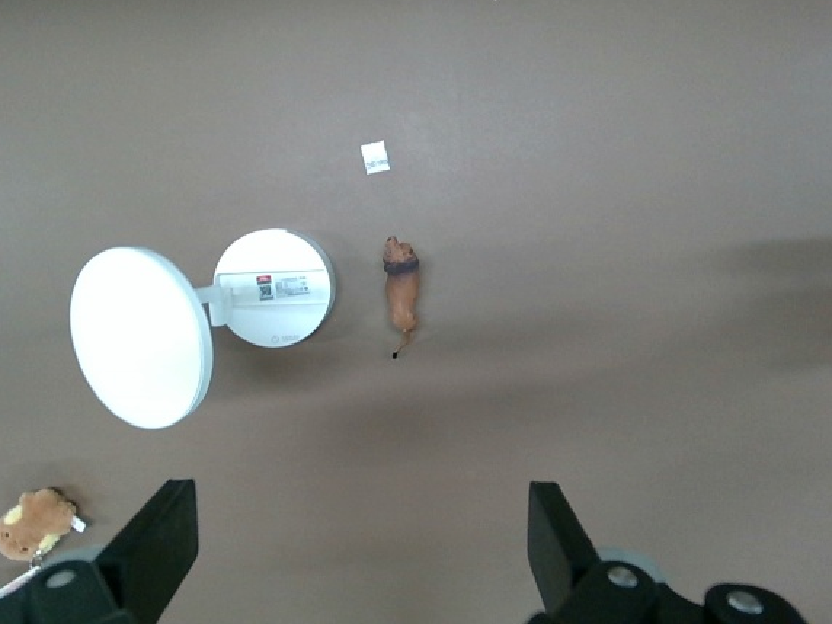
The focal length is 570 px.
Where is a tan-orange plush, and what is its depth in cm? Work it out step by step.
Location: (35, 521)
Opposite edges: (18, 501), (52, 547)
Span in the image = √((52 − 18)² + (547 − 501)²) = 57 px
Actual span ≈ 6.2 cm
Distance = focal length × actual span / span in the image = 570 × 6.2 / 57 = 62.0 cm
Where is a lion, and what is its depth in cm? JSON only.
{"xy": [403, 296], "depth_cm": 53.7}
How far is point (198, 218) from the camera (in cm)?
58.3
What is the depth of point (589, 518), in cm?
60.4
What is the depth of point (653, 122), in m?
0.55
